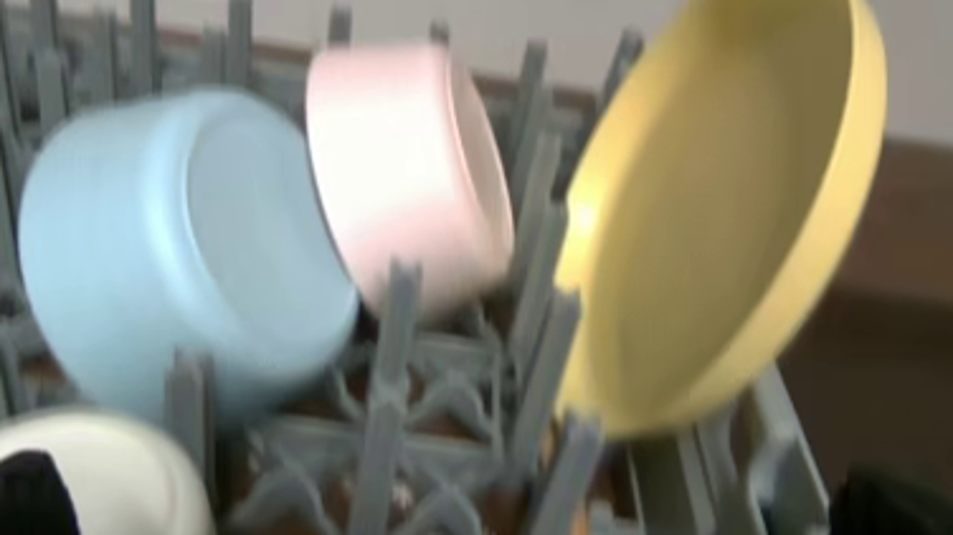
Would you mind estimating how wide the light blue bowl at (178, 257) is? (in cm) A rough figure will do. 9 cm.
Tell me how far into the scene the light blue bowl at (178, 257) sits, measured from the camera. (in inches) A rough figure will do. 9 in.
